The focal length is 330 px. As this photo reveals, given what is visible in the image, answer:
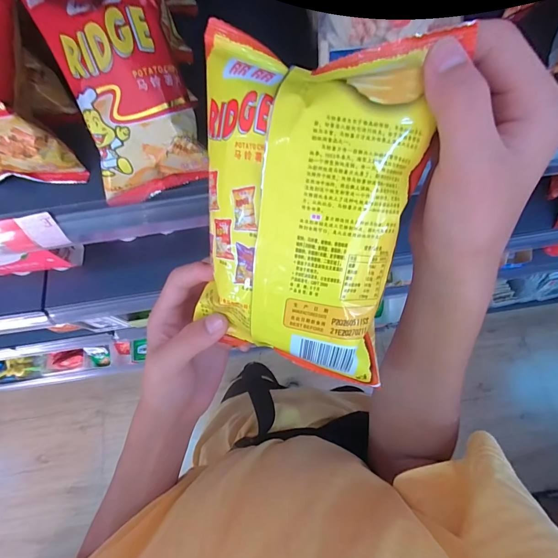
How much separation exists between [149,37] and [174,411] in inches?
12.74

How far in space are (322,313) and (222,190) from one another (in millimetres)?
87

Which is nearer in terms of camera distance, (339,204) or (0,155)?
(339,204)

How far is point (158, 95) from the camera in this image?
0.31 meters

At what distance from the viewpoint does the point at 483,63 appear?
14.8cm

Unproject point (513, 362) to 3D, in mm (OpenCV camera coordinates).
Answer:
(983, 352, 1368)

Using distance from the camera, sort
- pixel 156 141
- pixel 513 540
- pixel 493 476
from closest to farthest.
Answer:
pixel 513 540 → pixel 493 476 → pixel 156 141

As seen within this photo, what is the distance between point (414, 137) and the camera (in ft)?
0.50

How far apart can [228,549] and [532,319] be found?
163.0cm

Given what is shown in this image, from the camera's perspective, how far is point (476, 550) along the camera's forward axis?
0.19m

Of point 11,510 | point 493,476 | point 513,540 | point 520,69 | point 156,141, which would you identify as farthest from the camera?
point 11,510

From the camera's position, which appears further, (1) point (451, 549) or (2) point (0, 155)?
(2) point (0, 155)

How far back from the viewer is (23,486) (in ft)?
4.47

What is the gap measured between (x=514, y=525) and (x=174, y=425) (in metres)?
0.24

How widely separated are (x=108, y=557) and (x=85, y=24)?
413 millimetres

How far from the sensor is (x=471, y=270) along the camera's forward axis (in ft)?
0.58

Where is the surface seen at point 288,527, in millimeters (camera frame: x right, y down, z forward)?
(6, 160, 210)

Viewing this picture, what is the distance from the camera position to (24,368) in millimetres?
1223

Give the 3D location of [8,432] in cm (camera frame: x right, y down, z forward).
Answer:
(-112.1, 63.5, 135.0)

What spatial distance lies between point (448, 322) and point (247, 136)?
0.17 metres

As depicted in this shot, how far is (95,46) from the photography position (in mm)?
287

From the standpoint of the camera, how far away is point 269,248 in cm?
17.0

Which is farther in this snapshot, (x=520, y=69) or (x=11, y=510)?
(x=11, y=510)
